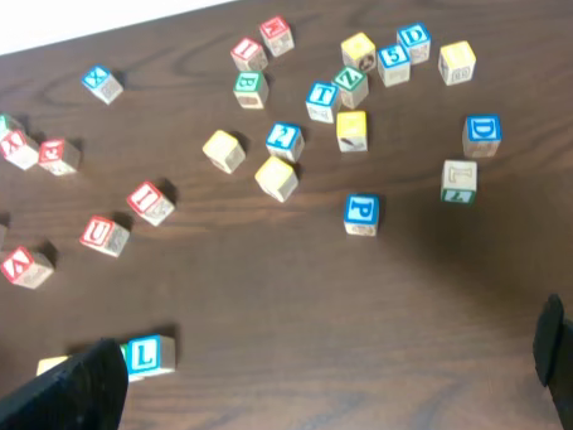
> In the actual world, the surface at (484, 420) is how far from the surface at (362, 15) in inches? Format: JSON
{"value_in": 18.7}
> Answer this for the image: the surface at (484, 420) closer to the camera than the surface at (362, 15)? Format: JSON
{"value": true}
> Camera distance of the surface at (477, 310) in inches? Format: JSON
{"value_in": 13.8}
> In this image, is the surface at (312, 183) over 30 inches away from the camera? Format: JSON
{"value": false}
